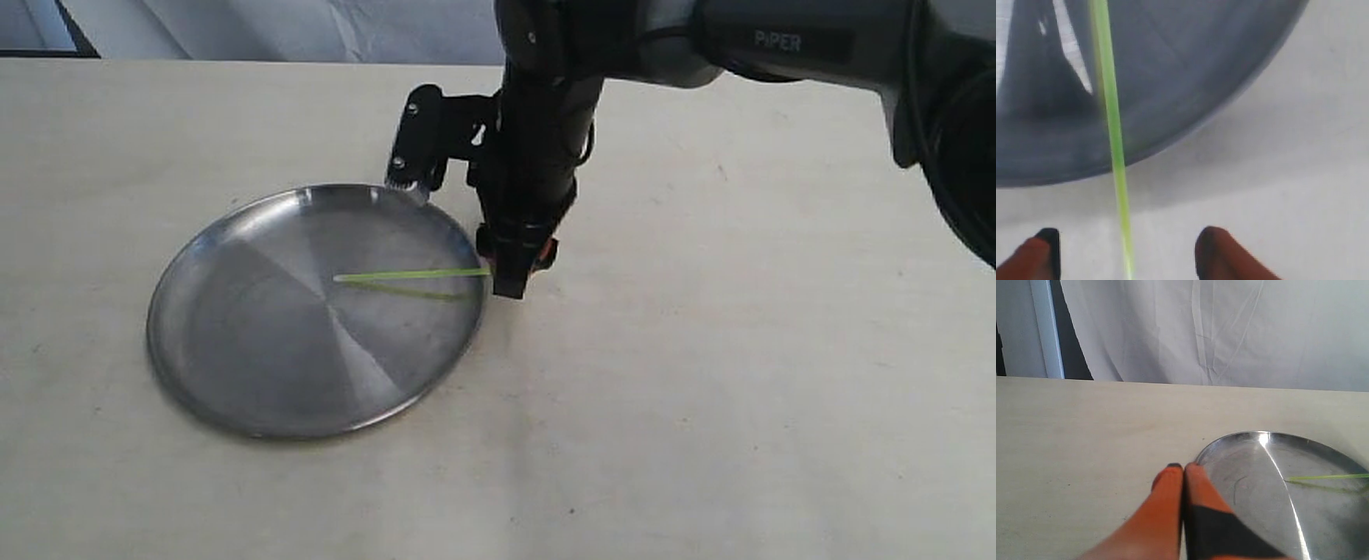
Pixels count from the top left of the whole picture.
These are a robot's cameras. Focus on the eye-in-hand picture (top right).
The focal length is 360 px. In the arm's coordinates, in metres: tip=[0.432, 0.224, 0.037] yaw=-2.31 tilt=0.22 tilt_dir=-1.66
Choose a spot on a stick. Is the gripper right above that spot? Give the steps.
Stick: pixel (1111, 116)
Spot straight below the gripper: (1112, 200)
Error right in the image ≈ -0.002 m
Error up in the image ≈ 0.040 m
Image right, in the arm's axes = (cos(yaw), sin(yaw)) = (cos(-2.31), sin(-2.31)) = (-0.674, -0.739)
Image up, in the arm's axes = (-sin(yaw), cos(yaw)) = (0.739, -0.674)
Move = error right × image right + error up × image up = -0.002 × (-0.674, -0.739) + 0.040 × (0.739, -0.674) = (0.031, -0.025) m
Goal = tip + move = (0.432, 0.224) + (0.031, -0.025) = (0.463, 0.199) m
Length of the move = √(0.031² + (-0.025)²) = 0.040 m
Lined up (within 0.02 m)? 0.040 ≥ 0.02, so no
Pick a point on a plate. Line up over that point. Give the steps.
Plate: pixel (1231, 72)
Spot straight below the gripper: (1112, 200)
Error right in the image ≈ 0.051 m
Error up in the image ≈ 0.060 m
Image right, in the arm's axes = (cos(yaw), sin(yaw)) = (cos(-2.31), sin(-2.31)) = (-0.674, -0.739)
Image up, in the arm's axes = (-sin(yaw), cos(yaw)) = (0.739, -0.674)
Move = error right × image right + error up × image up = 0.051 × (-0.674, -0.739) + 0.060 × (0.739, -0.674) = (0.010, -0.078) m
Goal = tip + move = (0.432, 0.224) + (0.010, -0.078) = (0.442, 0.146) m
Length of the move = √(0.010² + (-0.078)²) = 0.079 m
Already lined up (within 0.02 m)? 0.079 ≥ 0.02, so no
